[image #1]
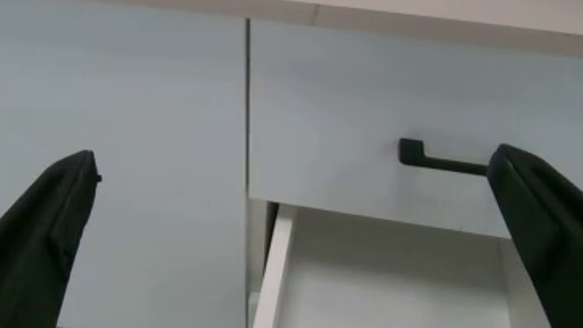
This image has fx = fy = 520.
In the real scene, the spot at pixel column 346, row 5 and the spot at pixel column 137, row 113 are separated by 20.4 cm, point to point.
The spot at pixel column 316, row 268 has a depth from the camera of 63.9 cm.
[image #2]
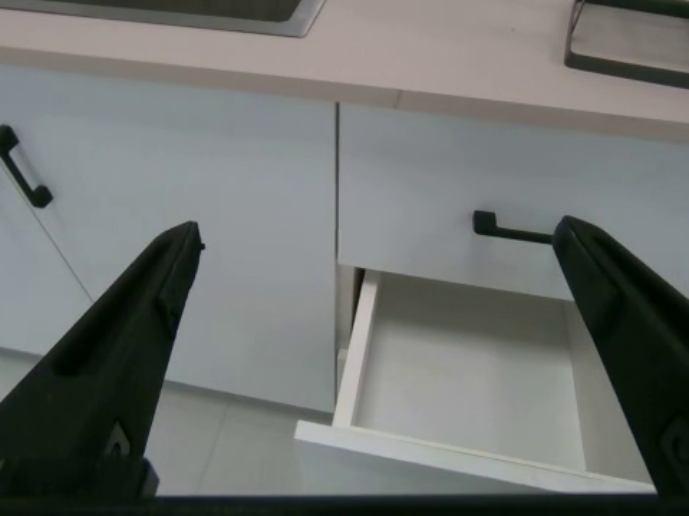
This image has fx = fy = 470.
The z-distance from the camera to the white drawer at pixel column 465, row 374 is 60.3 cm.
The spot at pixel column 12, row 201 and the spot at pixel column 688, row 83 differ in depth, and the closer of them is the spot at pixel column 688, row 83.
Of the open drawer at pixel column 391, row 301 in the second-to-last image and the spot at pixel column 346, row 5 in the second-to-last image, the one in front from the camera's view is the spot at pixel column 346, row 5 in the second-to-last image.
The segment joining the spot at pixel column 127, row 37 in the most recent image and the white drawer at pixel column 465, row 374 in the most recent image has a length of 52.1 cm.
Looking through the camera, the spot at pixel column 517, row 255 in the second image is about 44.4 cm away.
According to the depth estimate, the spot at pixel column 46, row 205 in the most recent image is 52.3 cm from the camera.
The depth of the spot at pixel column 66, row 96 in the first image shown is 44.2 cm.
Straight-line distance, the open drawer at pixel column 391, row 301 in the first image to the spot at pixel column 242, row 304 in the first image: 18.1 cm.
